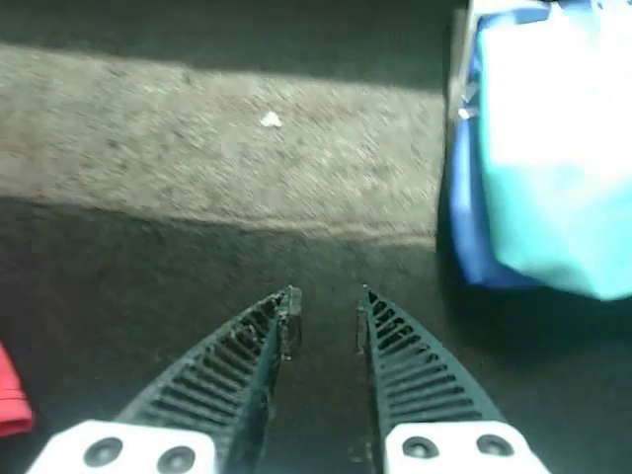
Input: the depth at the spot at x=70, y=408? A rough figure will do.
Output: Approximately 24 cm.
Input: Depth reading at the spot at x=347, y=360? A rough figure will do.
Output: Around 25 cm.
Input: Along the viewing direction, how far away is the spot at x=197, y=409? A rough figure will do.
Output: Estimated at 9 cm.
Input: Need depth of the spot at x=168, y=165 from the camera. A rough figure will do.
Output: Depth: 26 cm.
